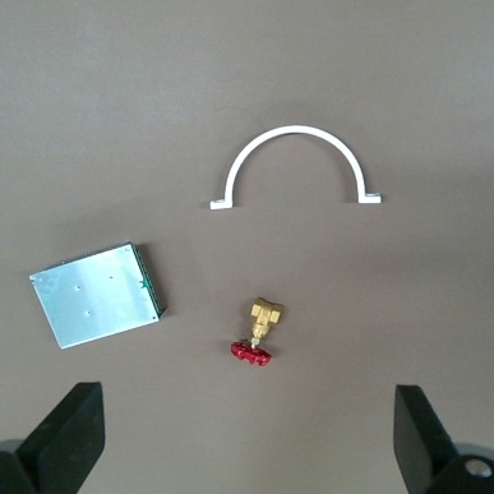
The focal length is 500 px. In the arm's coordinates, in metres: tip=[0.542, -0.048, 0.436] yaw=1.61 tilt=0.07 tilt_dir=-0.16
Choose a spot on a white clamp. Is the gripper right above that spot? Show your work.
White clamp: pixel (365, 197)
Going straight down, the gripper lands at: (276, 219)
Offset right in the picture ~ 0.104 m
Offset up in the picture ~ 0.028 m
Picture right, in the arm's axes = (cos(yaw), sin(yaw)) = (cos(1.61), sin(1.61)) = (-0.039, 0.999)
Picture up, in the arm's axes = (-sin(yaw), cos(yaw)) = (-0.999, -0.039)
Move = offset right * picture right + offset up * picture up = 0.104 * (-0.039, 0.999) + 0.028 * (-0.999, -0.039) = (-0.032, 0.103) m
Target = tip + move = (0.542, -0.048) + (-0.032, 0.103) = (0.510, 0.055) m
Length of the move = sqrt((-0.032)**2 + 0.103**2) = 0.108 m
Lined up (within 0.02 m)? 0.108 >= 0.02, so no
